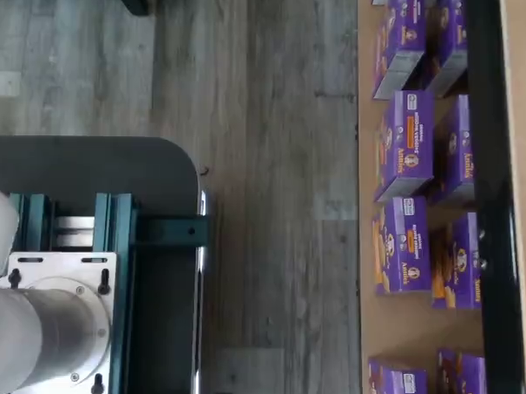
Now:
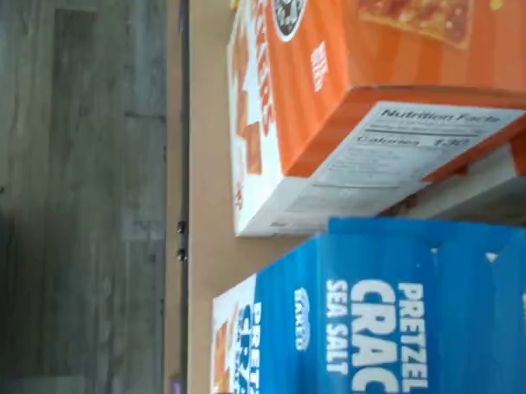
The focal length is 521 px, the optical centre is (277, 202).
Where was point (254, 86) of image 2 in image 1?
out of view
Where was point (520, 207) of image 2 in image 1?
out of view
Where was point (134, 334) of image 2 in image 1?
[329, 312]
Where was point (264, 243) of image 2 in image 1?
out of view
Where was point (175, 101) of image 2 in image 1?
[367, 79]
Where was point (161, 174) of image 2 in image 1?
[351, 155]
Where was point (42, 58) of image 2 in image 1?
[237, 42]
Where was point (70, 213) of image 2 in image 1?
[267, 192]
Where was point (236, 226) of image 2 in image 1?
out of view
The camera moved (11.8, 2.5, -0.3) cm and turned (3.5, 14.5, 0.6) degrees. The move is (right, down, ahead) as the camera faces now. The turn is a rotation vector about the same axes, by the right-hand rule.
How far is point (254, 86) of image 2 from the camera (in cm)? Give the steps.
In image 1: out of view, so can't triangulate
Estimated depth ≈ 26.3 cm
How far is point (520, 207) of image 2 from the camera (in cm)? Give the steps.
In image 1: out of view, so can't triangulate
Estimated depth ≈ 30.8 cm
